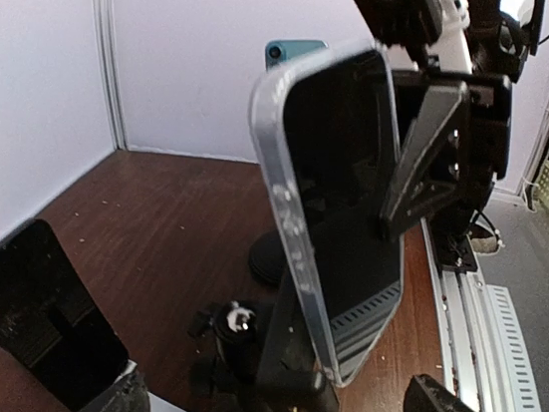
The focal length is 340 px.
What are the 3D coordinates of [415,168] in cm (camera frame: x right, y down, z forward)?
(6.3, -1.7, 14.0)

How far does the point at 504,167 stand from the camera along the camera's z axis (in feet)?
0.54

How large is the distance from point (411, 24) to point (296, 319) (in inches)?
5.53

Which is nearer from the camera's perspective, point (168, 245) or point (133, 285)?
point (133, 285)

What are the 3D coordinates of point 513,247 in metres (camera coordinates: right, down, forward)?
(0.425, 0.069, 0.490)

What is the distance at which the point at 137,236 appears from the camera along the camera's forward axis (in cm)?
49.8

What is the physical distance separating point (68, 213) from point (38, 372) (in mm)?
455

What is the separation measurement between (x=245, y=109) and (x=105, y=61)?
37.7 centimetres

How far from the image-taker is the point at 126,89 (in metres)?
0.76

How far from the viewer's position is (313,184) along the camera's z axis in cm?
10.0

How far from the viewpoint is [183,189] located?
0.62 metres

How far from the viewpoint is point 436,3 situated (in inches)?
4.91

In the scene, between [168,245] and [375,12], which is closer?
[375,12]

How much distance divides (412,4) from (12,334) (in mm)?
276

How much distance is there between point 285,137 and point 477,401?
36.7 centimetres

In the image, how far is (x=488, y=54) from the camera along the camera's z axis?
0.696 ft

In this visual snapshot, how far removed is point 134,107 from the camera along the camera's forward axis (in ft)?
2.57

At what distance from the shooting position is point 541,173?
586mm

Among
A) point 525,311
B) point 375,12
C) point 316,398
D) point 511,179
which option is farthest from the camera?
point 511,179

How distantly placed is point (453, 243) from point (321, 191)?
47.0 cm

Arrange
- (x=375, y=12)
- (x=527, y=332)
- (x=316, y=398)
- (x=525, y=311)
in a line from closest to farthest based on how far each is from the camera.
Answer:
(x=316, y=398)
(x=375, y=12)
(x=527, y=332)
(x=525, y=311)

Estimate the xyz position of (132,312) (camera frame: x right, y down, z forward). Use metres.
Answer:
(-0.176, 0.130, 0.375)

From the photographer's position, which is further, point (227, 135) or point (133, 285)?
point (227, 135)
